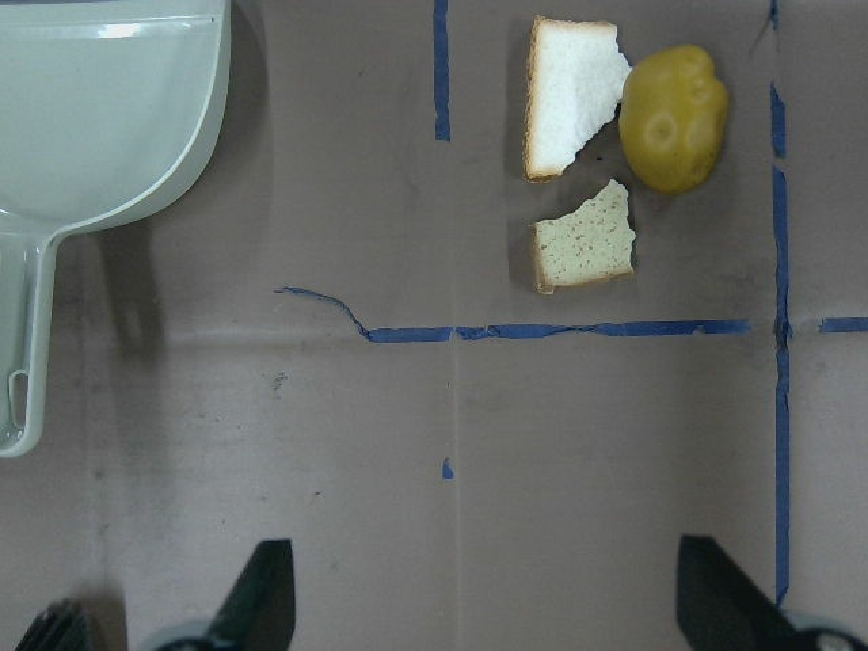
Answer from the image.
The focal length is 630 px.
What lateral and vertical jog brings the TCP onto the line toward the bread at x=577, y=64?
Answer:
Shift it 8.1 centimeters to the right and 20.2 centimeters up.
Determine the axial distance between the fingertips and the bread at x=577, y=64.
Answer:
Still 28.5 centimeters.
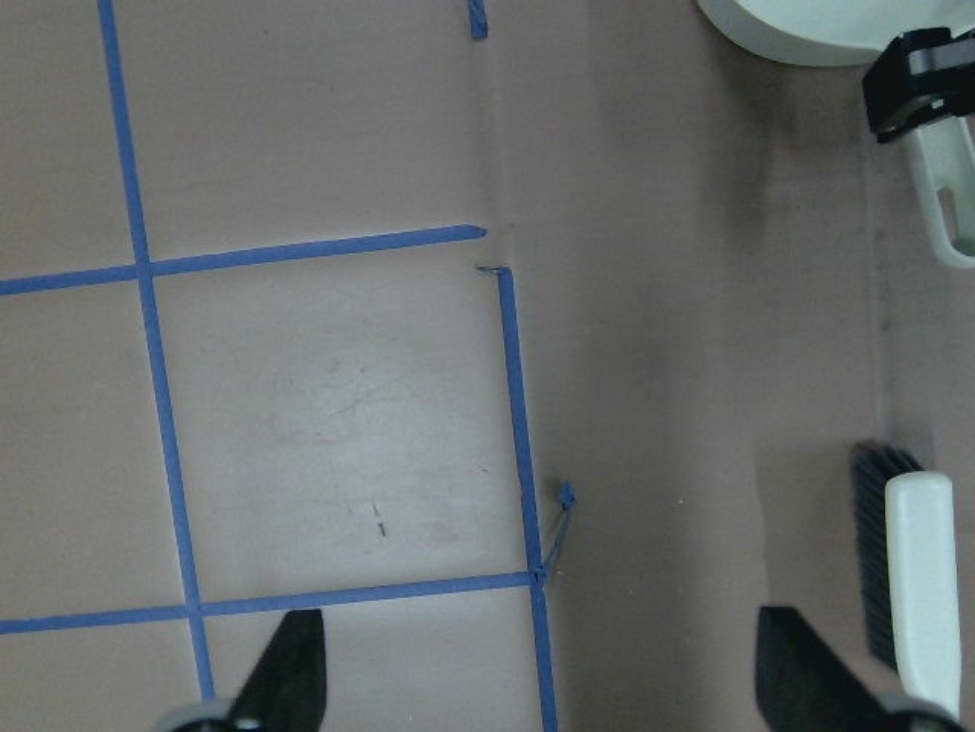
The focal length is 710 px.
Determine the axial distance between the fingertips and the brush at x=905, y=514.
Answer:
Still 25.5 centimeters.
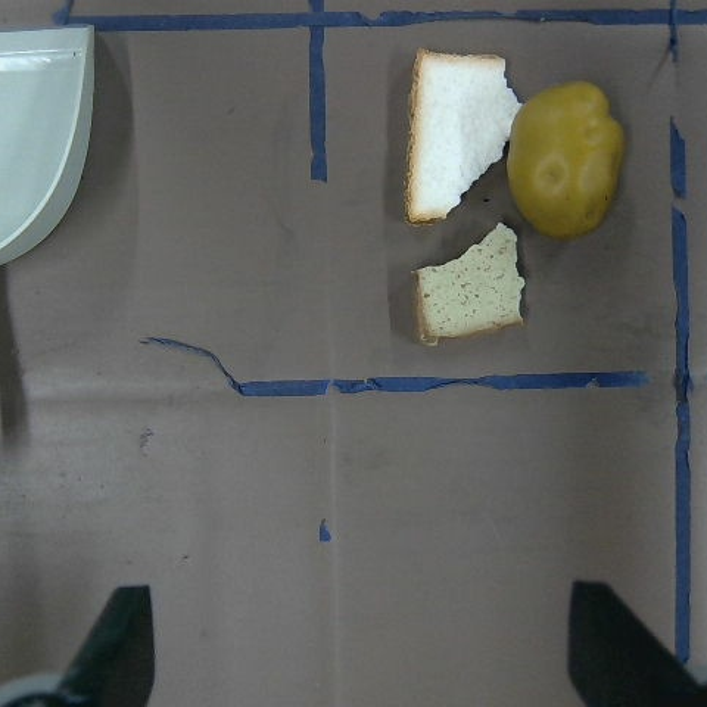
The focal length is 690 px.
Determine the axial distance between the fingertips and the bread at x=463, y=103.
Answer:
Still 29.1 centimeters.
